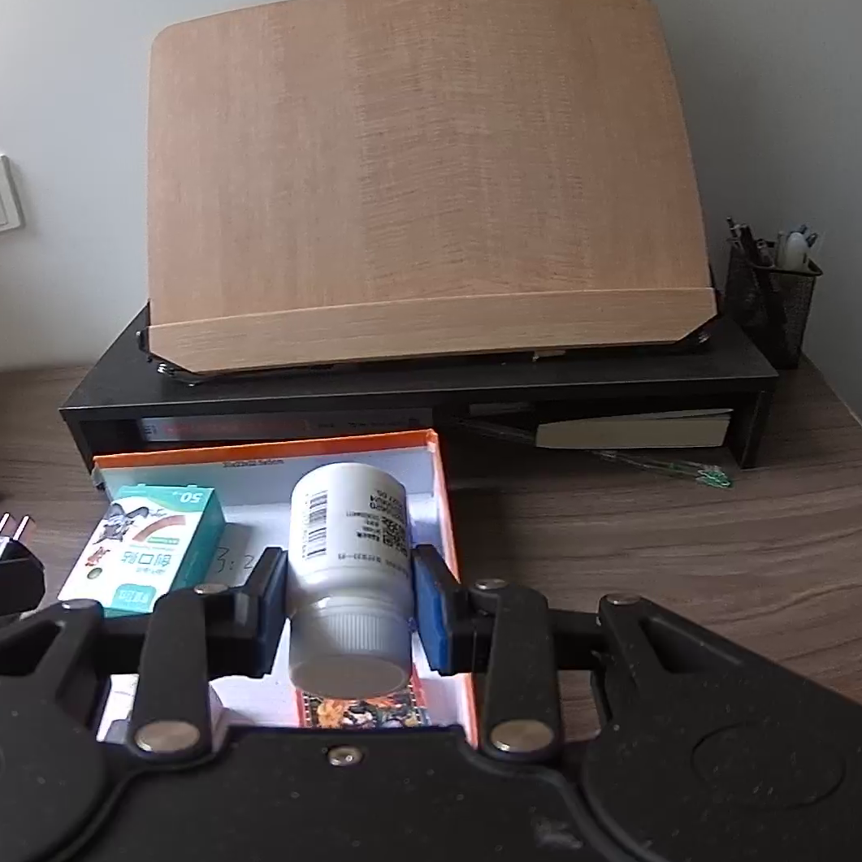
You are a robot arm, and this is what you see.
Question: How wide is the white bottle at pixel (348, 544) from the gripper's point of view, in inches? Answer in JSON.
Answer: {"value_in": 1.0}

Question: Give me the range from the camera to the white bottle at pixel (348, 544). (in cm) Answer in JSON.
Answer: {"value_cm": 12.7}

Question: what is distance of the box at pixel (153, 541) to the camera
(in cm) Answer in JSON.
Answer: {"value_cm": 33.8}

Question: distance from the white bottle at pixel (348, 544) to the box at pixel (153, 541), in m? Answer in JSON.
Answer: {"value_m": 0.244}

